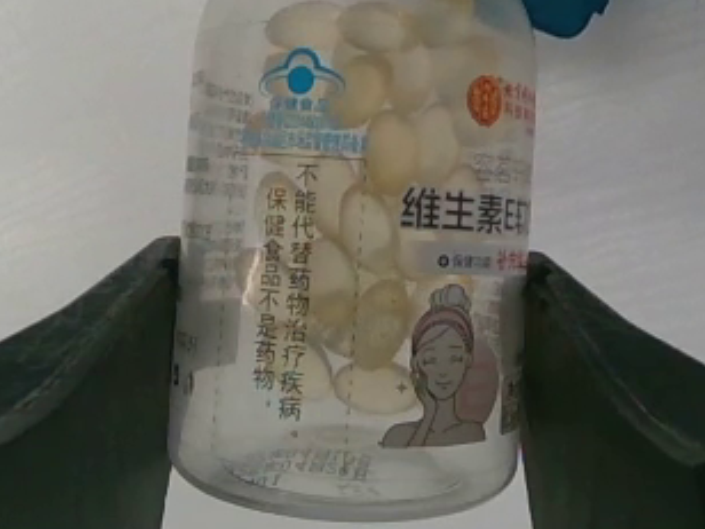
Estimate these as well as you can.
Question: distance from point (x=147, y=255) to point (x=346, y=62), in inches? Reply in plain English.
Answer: Around 1.9 inches.

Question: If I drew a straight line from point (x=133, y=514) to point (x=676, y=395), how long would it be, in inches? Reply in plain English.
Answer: Somewhere around 2.7 inches.

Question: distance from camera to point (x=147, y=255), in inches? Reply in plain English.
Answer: 5.4 inches, roughly.

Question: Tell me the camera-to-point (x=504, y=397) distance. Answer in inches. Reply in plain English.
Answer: Estimated at 4.6 inches.

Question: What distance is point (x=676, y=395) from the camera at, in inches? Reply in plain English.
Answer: 3.4 inches from the camera.

